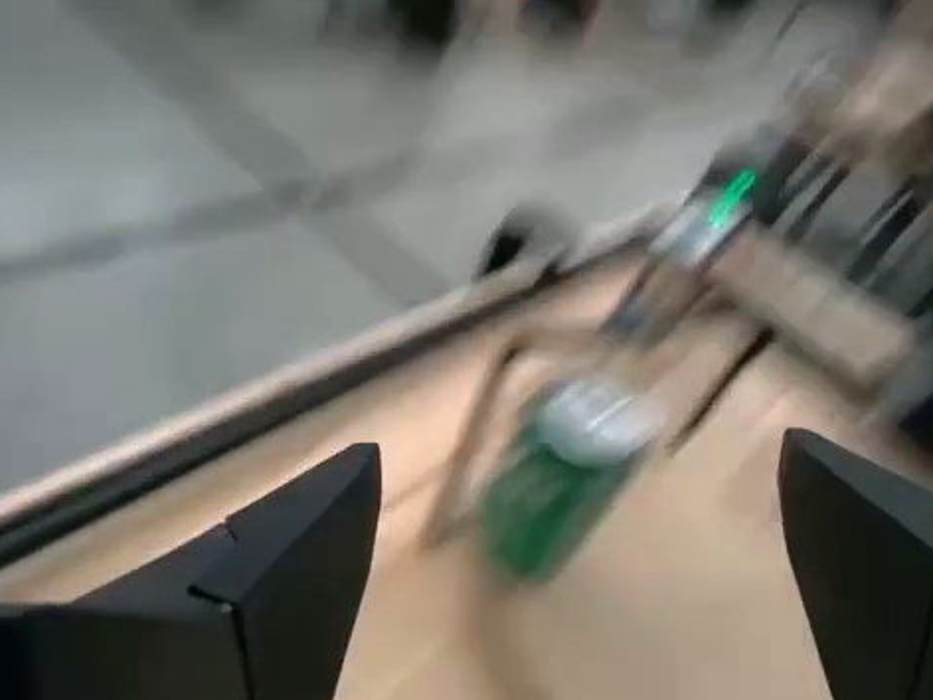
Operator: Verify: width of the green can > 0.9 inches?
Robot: Yes.
